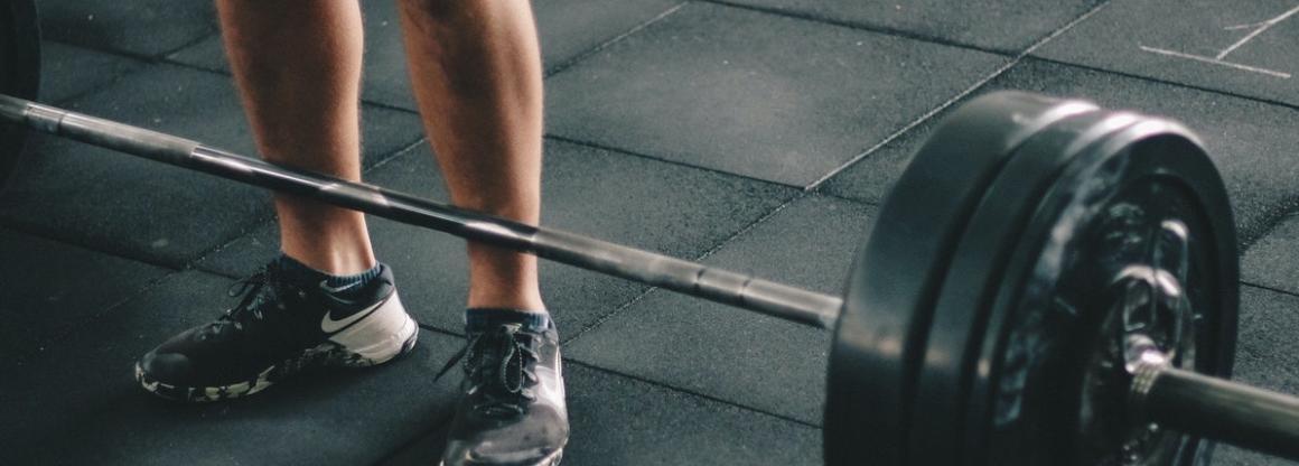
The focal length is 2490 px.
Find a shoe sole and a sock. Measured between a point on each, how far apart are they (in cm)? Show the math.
Shoe sole: pixel (325, 354), depth ≈ 245.5 cm
Sock: pixel (327, 279), depth ≈ 241.6 cm
Gap across the image ≈ 7.5 cm
Depth gap = 245.5 − 241.6 = 3.9 cm
Straight-line distance = √(gap across the image² + depth gap²) = √(7.5² + 3.9²) = 8.5 cm
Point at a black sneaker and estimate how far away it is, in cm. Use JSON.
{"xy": [278, 337], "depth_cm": 242.3}
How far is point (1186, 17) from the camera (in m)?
3.213
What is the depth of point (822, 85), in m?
3.068
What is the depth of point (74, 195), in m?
2.884
